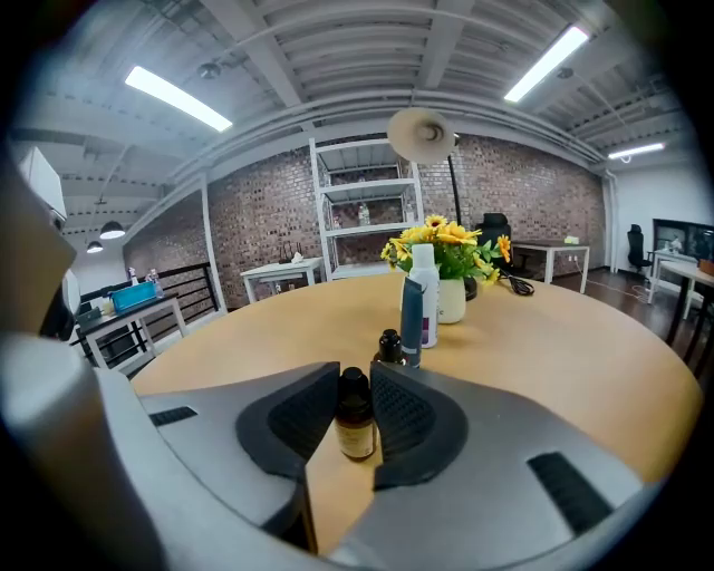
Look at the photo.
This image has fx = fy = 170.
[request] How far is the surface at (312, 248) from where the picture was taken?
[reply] 236 centimetres
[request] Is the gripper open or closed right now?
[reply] Nearly closed
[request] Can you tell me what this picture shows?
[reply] A gripper reaches over a round wooden table holding small dark bottles, a tube, a white bottle, a lamp and a pot of yellow flowers, in a room with brick walls and white shelving.
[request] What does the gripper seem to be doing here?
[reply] Grasping a small dark bottle
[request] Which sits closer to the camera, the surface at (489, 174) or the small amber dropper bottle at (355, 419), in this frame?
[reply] the small amber dropper bottle at (355, 419)
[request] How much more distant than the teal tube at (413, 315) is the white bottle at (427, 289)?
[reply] 5 centimetres
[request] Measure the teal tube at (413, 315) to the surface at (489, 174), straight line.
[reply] 308 centimetres
